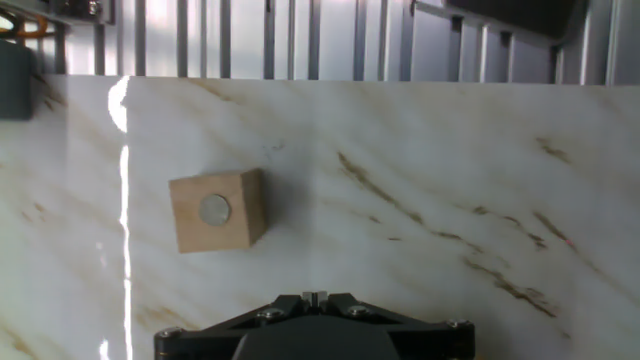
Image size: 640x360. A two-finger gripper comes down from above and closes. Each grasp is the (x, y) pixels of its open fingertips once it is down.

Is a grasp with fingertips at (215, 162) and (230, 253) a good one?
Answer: Yes

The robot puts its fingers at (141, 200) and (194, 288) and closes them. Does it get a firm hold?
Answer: No

